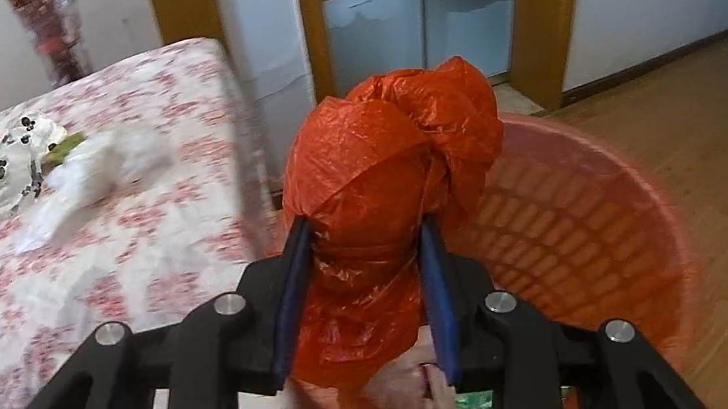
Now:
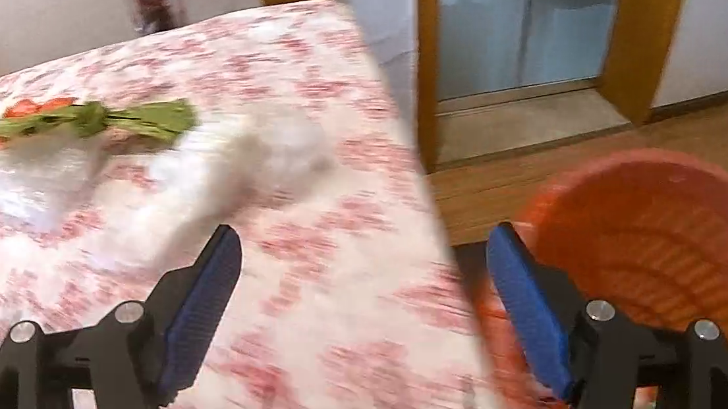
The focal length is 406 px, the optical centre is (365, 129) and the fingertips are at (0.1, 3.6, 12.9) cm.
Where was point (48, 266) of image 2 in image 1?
out of view
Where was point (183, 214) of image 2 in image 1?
[67, 205]
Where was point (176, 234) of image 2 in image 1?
[63, 219]
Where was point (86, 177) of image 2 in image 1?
[12, 196]
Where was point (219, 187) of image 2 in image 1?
[90, 184]
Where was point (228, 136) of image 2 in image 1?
[97, 147]
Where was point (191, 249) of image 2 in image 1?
[78, 231]
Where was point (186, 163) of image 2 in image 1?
[69, 170]
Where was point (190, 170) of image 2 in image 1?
[71, 174]
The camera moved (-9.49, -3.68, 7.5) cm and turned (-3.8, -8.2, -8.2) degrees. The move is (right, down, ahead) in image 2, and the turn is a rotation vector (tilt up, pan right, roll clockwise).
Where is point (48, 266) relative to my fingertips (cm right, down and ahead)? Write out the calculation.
Match in image 1: out of view, so can't triangulate
Estimated depth ≈ 18.9 cm
Right of the camera ≈ -20.2 cm
Down from the camera ≈ 8.8 cm
Offset = (right, down, depth) - fingertips = (-20.2, 8.8, 18.9) - (0.1, 3.6, 12.9) = (-20.3, 5.2, 6.0) cm
Would closing now pinch that exact spot? no
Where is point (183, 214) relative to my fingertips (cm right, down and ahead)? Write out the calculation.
Match in image 1: (67, 205)
Lens distortion: significant, but it mostly cancels in the depth
With the camera's turn undone = (67, 205) rotated by (3.8, 8.2, 8.2) degrees = (145, 137)
Parallax in y = 137 - 214 = -77 px
Pixels from centre = 137 - 129 = 8 px
Depth = (focal length * move down - pixels from centre * move ahead) / parallax = (406 * (-3.68) - 8 * 7.5) / (-77) = (-1494.08 - 60) / (-77) = -1554.08 / (-77) = 20.2 cm
Right of the camera ≈ -9.8 cm
Down from the camera ≈ 4.6 cm
Offset = (right, down, depth) - fingertips = (-9.8, 4.6, 20.2) - (0.1, 3.6, 12.9) = (-9.9, 1.0, 7.3) cm
Would closing now pinch that exact spot? no
